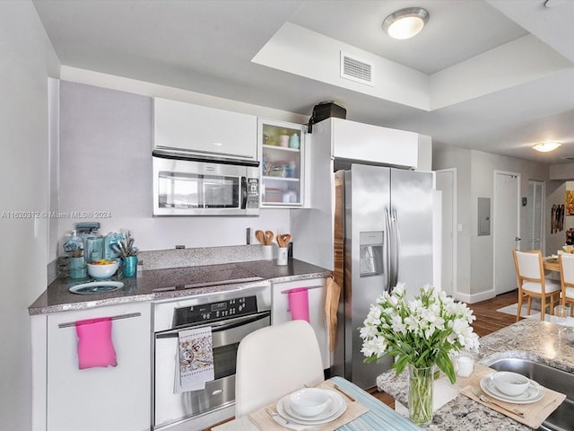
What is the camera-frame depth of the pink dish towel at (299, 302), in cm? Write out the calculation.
Edge pixels: (298, 287), (299, 320)
Real size parallel to the image plane ≈ 24.0 cm
Size in pixels = sqrt((299 - 298)^2 + (320 - 287)^2) = 33 px
Focal length ≈ 310 px
Depth = focal length * real size / size in pixels = 310 * 24.0 / 33 = 225.5 cm
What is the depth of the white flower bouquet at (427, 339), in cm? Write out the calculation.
Edge pixels: (359, 336), (478, 336)
Real size parallel to the image plane ≈ 32.9 cm
Size in pixels = 478 - 359 = 119 px
Depth = focal length * real size / size in pixels = 310 * 32.9 / 119 = 85.7 cm
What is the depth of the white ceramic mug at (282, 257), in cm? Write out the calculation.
Edge pixels: (282, 247), (282, 265)
Real size parallel to the image plane ≈ 16.3 cm
Size in pixels = 265 - 247 = 18 px
Depth = focal length * real size / size in pixels = 310 * 16.3 / 18 = 280.7 cm
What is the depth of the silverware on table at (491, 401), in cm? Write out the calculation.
Edge pixels: (470, 389), (523, 417)
Real size parallel to the image plane ≈ 18.8 cm
Size in pixels = sqrt((523 - 470)^2 + (417 - 389)^2) = 60 px
Depth = focal length * real size / size in pixels = 310 * 18.8 / 60 = 97.1 cm
